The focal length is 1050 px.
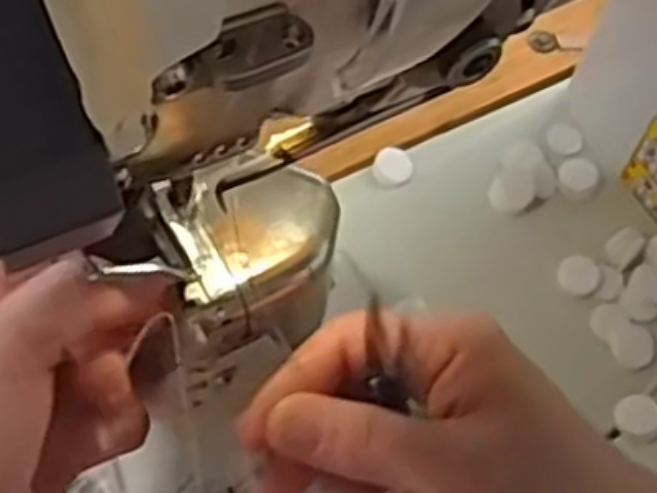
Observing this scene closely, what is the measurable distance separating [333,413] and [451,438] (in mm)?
34

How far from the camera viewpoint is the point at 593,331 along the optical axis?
50.7cm

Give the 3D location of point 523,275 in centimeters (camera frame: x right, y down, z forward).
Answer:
(9.7, 1.4, 51.8)

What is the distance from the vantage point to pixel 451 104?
1.905ft

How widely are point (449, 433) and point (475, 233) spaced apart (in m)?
0.242

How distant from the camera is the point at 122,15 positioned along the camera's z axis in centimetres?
15.5

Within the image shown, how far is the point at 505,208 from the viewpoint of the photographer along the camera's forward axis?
52.9 cm

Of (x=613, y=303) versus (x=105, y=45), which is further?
(x=613, y=303)

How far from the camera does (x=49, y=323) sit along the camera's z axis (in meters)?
0.275

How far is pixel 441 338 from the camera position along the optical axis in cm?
31.2

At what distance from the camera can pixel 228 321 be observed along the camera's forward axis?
0.314 m

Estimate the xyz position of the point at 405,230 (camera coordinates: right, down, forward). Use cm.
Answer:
(4.0, -0.9, 52.9)

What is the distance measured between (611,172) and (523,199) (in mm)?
64

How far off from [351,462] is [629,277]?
26.7cm

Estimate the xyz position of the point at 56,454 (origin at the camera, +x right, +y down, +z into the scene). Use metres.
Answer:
(-0.077, 0.059, 0.309)

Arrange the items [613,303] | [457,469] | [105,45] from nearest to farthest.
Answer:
1. [105,45]
2. [457,469]
3. [613,303]

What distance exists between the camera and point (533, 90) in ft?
1.850

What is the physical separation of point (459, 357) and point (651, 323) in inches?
9.19

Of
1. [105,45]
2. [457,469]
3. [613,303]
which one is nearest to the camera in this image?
[105,45]

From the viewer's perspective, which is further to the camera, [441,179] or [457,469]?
[441,179]

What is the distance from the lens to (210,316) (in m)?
0.313

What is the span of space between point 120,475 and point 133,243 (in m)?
0.185
